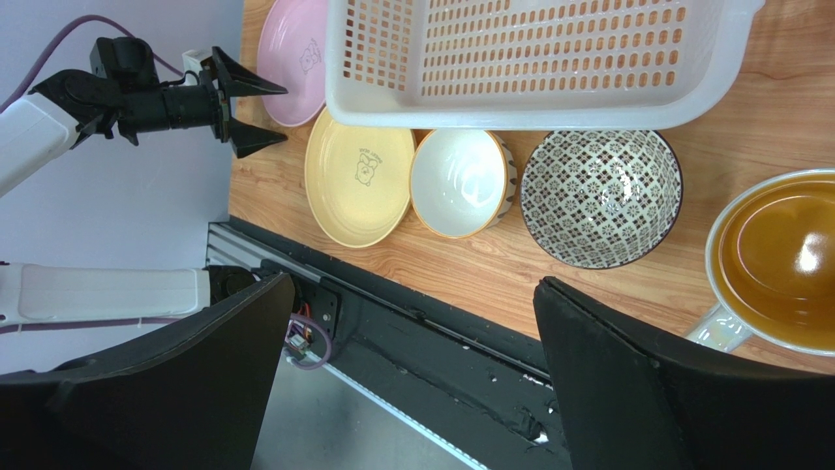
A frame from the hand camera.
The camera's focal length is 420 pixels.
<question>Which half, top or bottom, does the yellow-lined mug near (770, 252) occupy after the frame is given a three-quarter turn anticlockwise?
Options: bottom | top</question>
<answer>bottom</answer>
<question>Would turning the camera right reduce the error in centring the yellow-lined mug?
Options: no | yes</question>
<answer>yes</answer>
